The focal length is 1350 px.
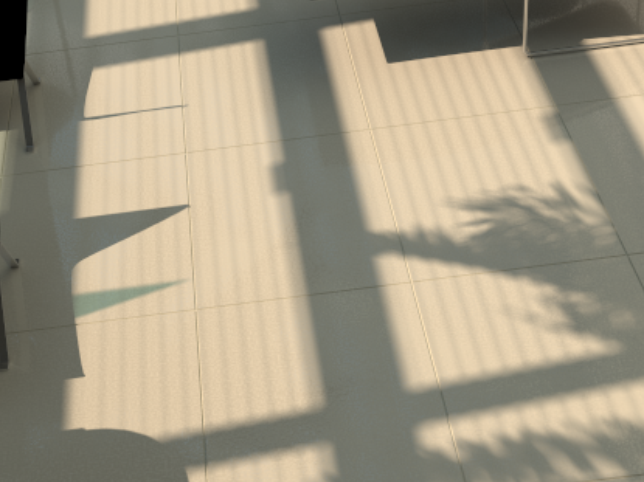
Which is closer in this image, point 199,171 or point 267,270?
point 267,270

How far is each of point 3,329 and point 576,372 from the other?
6.78 feet

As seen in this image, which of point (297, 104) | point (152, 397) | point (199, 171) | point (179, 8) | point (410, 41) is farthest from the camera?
point (179, 8)

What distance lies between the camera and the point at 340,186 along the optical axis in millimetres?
5710

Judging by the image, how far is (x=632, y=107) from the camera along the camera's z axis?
604 centimetres

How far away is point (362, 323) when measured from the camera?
496 cm

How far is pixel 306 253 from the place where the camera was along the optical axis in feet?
17.5

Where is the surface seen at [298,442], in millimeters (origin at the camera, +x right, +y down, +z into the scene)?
(-78, 674, 4472)

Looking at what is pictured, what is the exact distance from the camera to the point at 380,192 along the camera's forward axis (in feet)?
18.5

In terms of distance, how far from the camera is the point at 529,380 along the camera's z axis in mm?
4644

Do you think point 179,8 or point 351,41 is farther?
point 179,8

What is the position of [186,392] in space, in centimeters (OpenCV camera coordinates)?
(-48, 54, 472)

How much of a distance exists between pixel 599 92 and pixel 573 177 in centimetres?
70

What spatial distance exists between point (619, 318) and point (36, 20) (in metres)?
3.76

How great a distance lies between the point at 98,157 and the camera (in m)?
6.05

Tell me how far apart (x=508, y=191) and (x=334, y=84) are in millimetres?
1206

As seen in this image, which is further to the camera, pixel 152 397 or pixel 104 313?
pixel 104 313

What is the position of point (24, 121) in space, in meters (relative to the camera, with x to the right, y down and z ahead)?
(-1.35, -0.53, 6.16)

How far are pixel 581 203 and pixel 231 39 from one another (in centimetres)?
220

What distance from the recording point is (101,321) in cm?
509

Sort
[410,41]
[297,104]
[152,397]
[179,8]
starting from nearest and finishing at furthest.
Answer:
1. [152,397]
2. [297,104]
3. [410,41]
4. [179,8]

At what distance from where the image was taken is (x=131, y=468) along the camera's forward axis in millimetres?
4422

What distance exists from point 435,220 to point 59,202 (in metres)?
1.60
